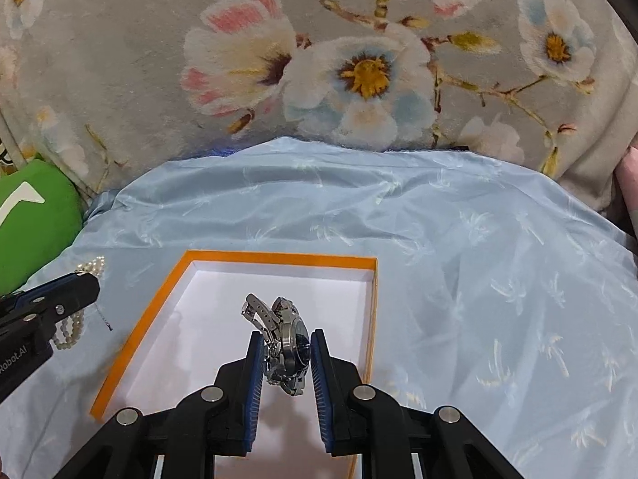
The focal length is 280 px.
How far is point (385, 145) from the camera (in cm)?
37.8
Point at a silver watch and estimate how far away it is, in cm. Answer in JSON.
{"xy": [284, 331], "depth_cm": 12.1}
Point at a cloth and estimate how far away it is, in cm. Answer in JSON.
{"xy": [513, 309], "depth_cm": 20.4}
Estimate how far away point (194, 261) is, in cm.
31.1
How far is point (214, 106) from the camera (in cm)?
35.7
